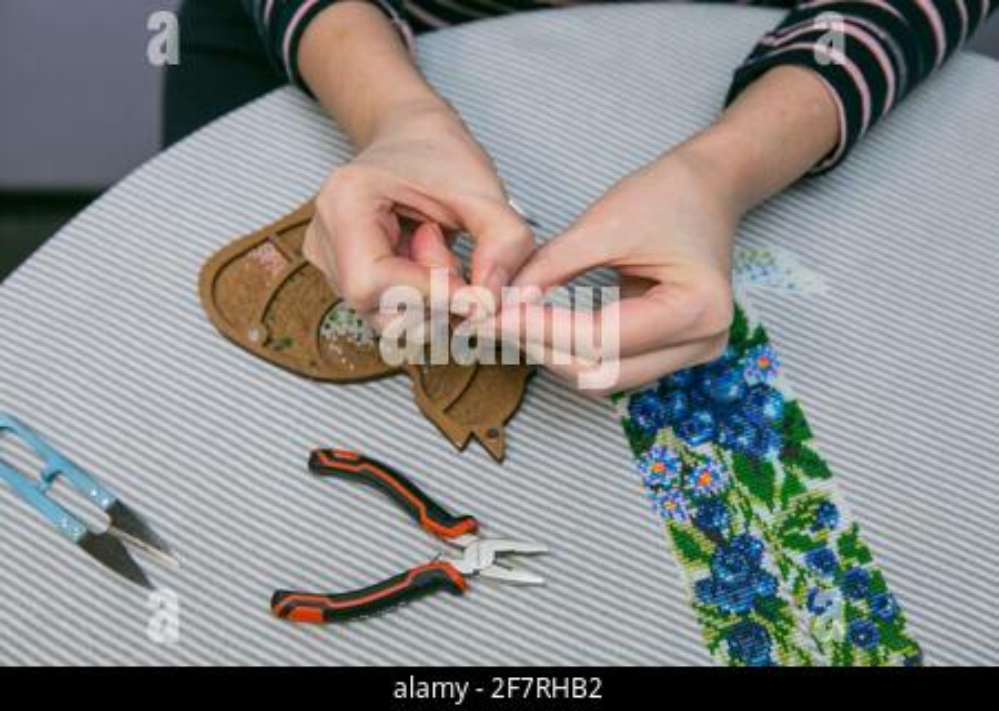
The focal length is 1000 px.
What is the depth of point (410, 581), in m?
0.553
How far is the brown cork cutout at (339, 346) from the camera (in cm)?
61.8
